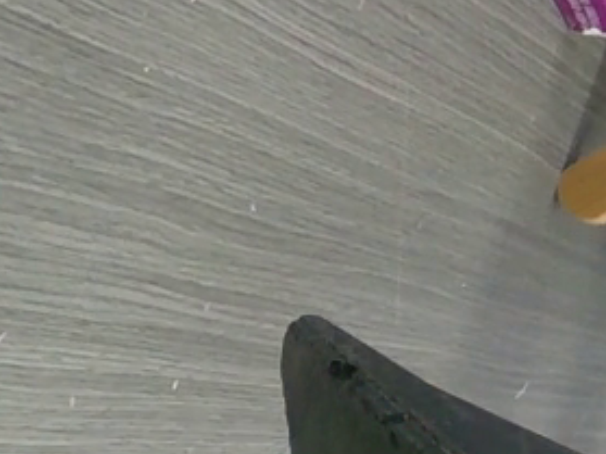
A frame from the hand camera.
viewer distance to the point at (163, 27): 27 centimetres
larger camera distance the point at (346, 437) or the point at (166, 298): The point at (166, 298)
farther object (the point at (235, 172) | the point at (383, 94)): The point at (383, 94)
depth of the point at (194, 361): 31 centimetres
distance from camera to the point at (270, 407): 35 centimetres
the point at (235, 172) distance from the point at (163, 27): 6 centimetres
